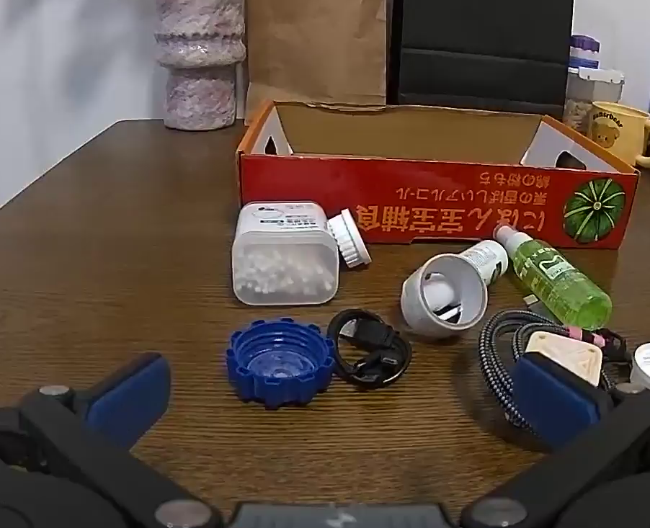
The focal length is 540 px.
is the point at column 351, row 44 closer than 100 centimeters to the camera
yes
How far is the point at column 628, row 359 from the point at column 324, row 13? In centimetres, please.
63.0
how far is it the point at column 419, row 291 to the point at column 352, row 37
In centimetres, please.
55.0
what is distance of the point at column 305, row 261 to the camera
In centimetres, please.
33.1
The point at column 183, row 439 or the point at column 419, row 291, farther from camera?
point at column 419, row 291
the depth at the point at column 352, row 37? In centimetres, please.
72.2
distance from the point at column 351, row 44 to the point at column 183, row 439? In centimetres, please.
63.9
